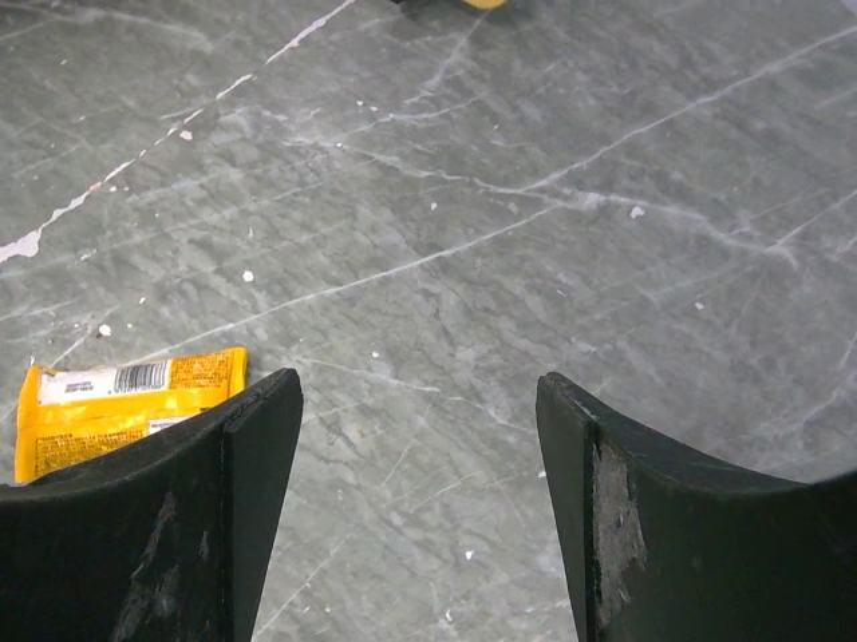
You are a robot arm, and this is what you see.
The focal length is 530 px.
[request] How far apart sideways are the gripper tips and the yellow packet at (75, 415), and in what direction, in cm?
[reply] Left 20.6cm.
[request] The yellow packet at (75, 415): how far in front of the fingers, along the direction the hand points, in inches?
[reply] Approximately 2.5in.
